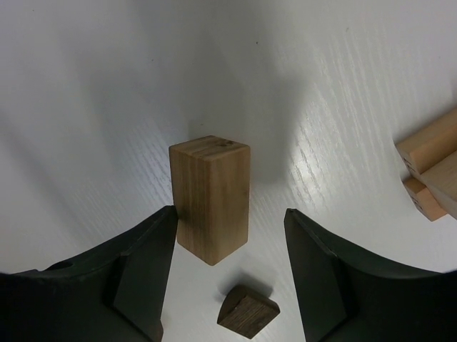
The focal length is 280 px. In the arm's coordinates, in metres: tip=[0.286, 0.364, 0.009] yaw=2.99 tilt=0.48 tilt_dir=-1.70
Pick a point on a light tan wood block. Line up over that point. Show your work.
Light tan wood block: pixel (210, 167)
Going straight down, the gripper lands at: (228, 215)
Error right in the image ≈ -0.007 m
Error up in the image ≈ 0.032 m
Image right, in the arm's axes = (cos(yaw), sin(yaw)) = (cos(2.99), sin(2.99)) = (-0.989, 0.151)
Image up, in the arm's axes = (-sin(yaw), cos(yaw)) = (-0.151, -0.989)
Move = error right * image right + error up * image up = -0.007 * (-0.989, 0.151) + 0.032 * (-0.151, -0.989) = (0.002, -0.033) m
New position = tip + move = (0.286, 0.364) + (0.002, -0.033) = (0.288, 0.331) m
Length of the move = sqrt(0.002^2 + (-0.033)^2) = 0.033 m
Lined up before the move (within 0.02 m)? 0.033 >= 0.02, so no
